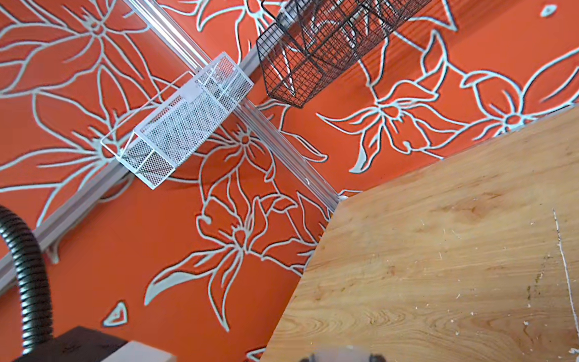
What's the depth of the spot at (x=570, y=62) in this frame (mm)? 452
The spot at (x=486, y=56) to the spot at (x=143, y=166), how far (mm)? 619
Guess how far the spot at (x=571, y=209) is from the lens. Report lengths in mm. 354
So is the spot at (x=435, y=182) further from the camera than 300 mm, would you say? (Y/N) Y
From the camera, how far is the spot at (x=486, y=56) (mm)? 513
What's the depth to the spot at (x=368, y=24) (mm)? 569
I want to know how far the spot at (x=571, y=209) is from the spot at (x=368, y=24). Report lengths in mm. 404
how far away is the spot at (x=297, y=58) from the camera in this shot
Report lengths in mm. 693
